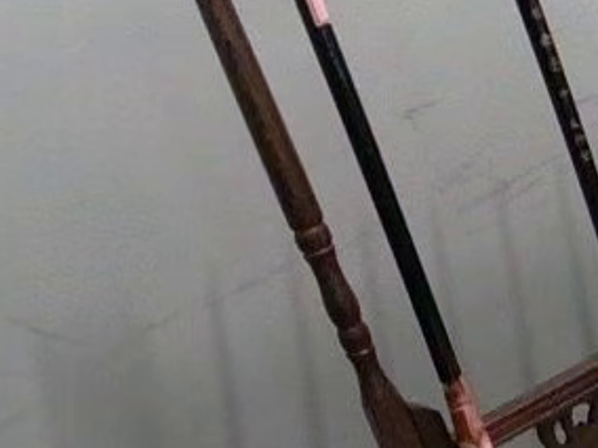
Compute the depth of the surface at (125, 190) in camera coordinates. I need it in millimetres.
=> 371 mm
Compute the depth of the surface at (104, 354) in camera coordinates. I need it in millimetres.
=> 375 mm
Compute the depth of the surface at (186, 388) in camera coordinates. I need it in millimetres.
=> 388 mm
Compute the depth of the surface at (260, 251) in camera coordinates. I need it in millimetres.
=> 393 mm
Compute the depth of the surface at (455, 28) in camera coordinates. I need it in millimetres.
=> 413 mm
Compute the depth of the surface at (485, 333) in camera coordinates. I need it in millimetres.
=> 431 mm
